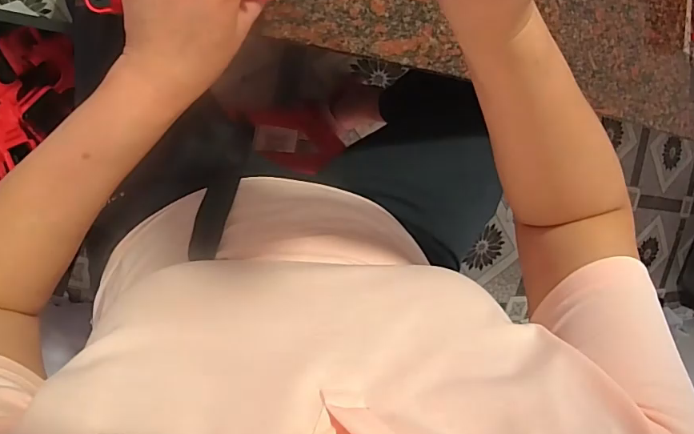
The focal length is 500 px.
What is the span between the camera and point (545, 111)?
239 millimetres

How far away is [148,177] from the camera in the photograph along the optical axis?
0.43 meters

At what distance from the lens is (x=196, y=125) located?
481 mm

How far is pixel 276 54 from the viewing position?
99.4cm

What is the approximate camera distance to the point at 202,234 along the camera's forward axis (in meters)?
0.36

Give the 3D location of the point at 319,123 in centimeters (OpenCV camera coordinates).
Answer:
(-5.2, -17.4, 91.4)

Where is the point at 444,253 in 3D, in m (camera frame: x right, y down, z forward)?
(0.111, 0.044, 0.557)

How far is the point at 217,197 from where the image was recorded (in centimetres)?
39.6

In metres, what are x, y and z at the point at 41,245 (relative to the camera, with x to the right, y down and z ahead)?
(-0.187, 0.026, 0.266)

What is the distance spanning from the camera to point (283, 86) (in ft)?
3.44

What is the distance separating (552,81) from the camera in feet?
0.75

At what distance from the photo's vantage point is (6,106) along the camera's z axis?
28.04 inches
